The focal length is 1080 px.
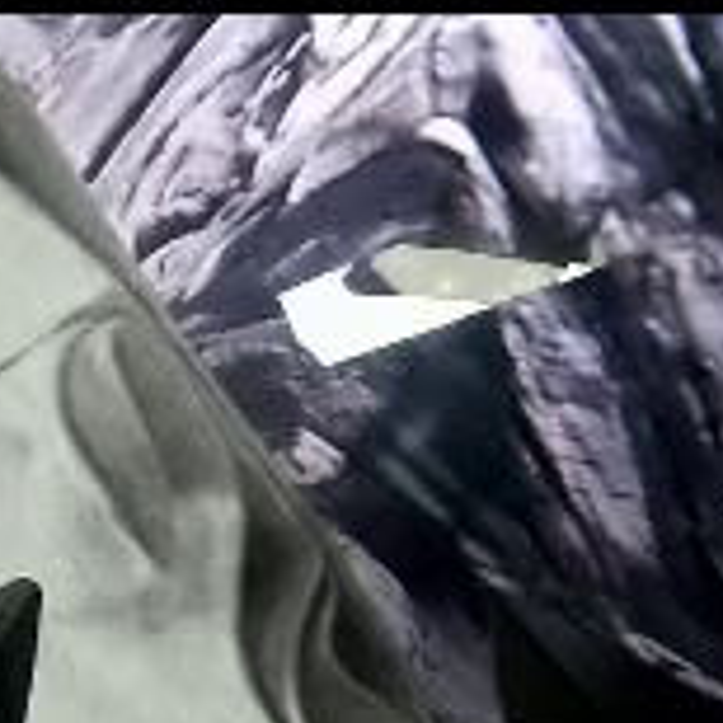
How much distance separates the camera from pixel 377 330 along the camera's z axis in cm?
19.7

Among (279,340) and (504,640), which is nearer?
(504,640)

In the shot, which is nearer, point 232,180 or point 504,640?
point 504,640

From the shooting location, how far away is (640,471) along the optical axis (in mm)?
188

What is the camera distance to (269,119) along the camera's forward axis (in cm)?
18.9

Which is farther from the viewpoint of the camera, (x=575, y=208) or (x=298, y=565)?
(x=298, y=565)

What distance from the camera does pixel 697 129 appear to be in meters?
0.164

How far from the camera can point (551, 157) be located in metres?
0.173

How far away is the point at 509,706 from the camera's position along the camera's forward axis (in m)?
0.157

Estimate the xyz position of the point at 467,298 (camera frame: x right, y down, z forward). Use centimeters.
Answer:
(1.8, -1.1, 18.8)

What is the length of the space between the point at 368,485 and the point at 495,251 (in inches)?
2.20

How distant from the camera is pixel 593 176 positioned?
0.564ft

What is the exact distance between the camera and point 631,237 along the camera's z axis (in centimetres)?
17.3

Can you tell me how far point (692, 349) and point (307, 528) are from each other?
8.3cm

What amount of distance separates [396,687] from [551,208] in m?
0.109

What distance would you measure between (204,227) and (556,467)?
0.254 ft

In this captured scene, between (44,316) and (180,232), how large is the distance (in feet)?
0.103

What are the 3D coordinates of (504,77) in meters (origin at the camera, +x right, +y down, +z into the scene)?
(0.021, -0.042, 0.171)

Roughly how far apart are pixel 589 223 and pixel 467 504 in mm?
59

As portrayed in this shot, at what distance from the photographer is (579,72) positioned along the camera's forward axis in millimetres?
167

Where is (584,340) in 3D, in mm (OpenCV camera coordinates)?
(36, -3, 183)
